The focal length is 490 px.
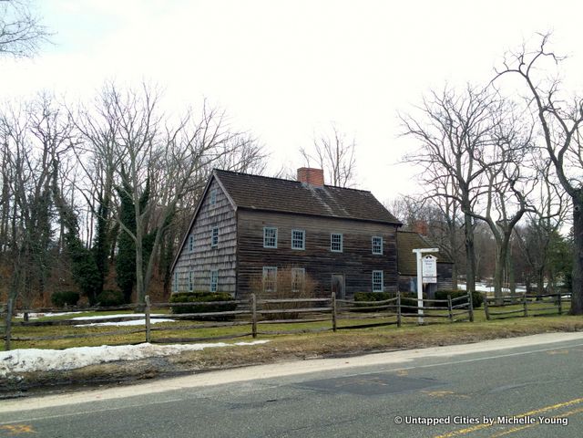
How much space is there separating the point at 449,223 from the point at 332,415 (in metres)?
40.9

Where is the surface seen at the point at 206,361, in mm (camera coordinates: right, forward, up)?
(-1927, 11109, -3225)

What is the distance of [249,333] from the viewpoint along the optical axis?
14.7 meters

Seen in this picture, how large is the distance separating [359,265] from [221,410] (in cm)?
2500

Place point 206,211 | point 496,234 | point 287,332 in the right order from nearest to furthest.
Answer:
point 287,332 → point 206,211 → point 496,234

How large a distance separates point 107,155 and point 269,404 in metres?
31.1

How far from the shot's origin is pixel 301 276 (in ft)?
82.2

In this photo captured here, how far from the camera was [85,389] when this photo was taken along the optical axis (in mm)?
8961

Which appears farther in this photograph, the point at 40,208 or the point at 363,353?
the point at 40,208

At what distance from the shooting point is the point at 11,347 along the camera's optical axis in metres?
12.8

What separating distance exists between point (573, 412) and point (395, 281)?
26.9 metres

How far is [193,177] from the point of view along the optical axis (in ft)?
154

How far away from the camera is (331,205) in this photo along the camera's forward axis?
31.6 metres

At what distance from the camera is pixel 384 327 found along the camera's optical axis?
1881cm

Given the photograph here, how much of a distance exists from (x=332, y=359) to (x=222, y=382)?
378 cm

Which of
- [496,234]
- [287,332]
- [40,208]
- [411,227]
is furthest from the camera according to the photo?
[411,227]

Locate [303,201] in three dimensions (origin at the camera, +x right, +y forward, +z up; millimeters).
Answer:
(769, 30688, 1110)

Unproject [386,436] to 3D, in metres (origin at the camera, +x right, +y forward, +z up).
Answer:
(1.04, 5.34, -2.36)

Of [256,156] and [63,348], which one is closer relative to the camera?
[63,348]

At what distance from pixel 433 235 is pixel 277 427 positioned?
165 ft

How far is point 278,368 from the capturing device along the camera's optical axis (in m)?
10.8

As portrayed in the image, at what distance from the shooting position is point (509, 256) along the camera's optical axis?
52469 mm

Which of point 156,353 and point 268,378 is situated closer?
point 268,378
